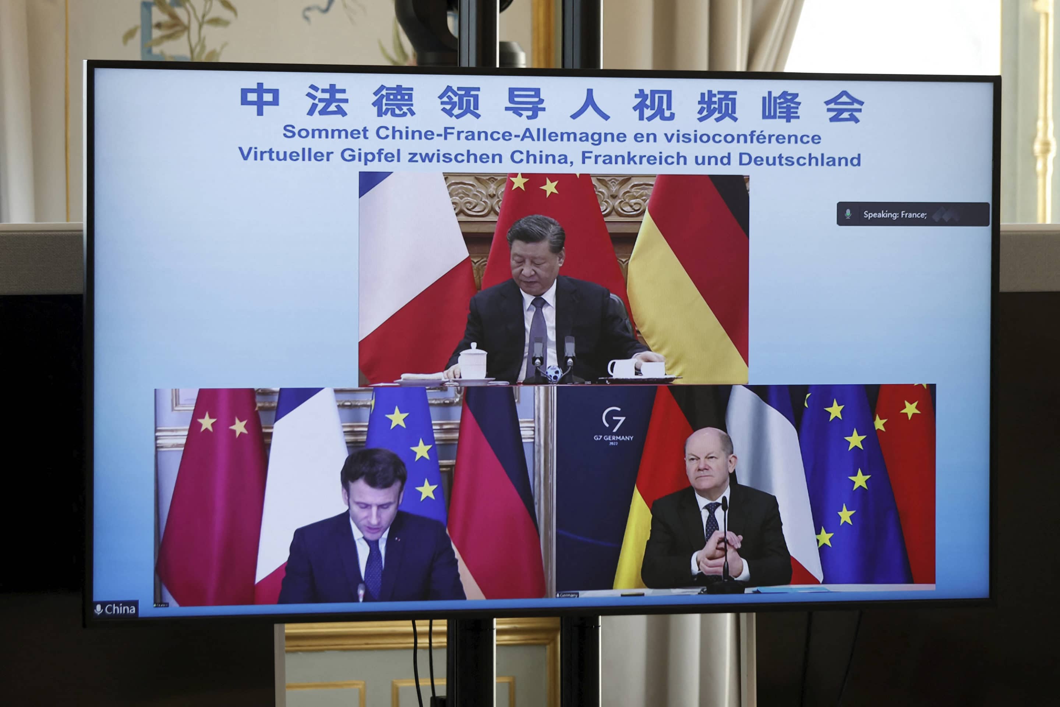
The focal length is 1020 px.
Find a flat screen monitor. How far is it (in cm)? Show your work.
Pixel: (536, 341)
Edge pixels: (91, 341), (988, 341)
Span in pixels = 988 - 91 = 897 px
Physical span ≈ 146.2 cm
Depth = focal length * physical span / span in pixels = 1020 * 146.2 / 897 = 166.2 cm
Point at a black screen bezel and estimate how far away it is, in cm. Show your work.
Pixel: (592, 606)
Edge pixels: (89, 358), (992, 346)
Span in pixels = sqrt((992 - 89)^2 + (358 - 346)^2) = 903 px
Physical span ≈ 140.8 cm
Depth = focal length * physical span / span in pixels = 1020 * 140.8 / 903 = 159.0 cm
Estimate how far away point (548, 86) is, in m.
1.669
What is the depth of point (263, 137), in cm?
163.2
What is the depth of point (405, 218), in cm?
164.6
